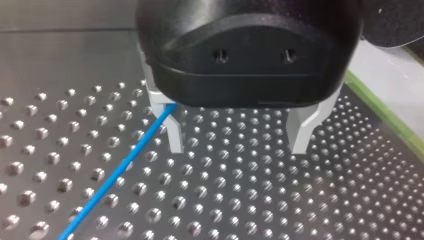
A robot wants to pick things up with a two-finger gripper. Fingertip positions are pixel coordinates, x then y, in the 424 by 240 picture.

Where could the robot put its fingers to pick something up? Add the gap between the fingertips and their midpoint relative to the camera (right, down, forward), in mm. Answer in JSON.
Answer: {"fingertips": [[116, 138], [162, 166]], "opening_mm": 35, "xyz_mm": [-49, 15, 196]}

